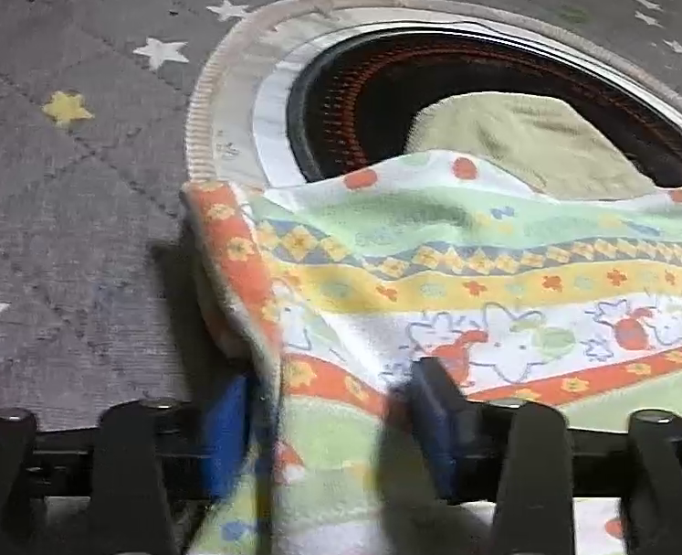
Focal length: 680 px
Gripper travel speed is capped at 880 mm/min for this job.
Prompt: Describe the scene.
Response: A colorful cloth with stripes and cartoon figures lies partly over a rounded pale and black item. They rest on gray quilted fabric printed with stars. Black gripper parts with blue pads are at the bottom edge.

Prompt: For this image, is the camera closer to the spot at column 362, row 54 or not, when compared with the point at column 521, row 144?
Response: nope

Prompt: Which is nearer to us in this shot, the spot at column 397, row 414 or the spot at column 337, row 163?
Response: the spot at column 397, row 414

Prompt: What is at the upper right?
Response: It is a rounded object with a pale ribbed rim, a white inner band and a dark center with orange stitching.

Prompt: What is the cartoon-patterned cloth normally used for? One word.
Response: Wiping

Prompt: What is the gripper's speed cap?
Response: 880 mm/min

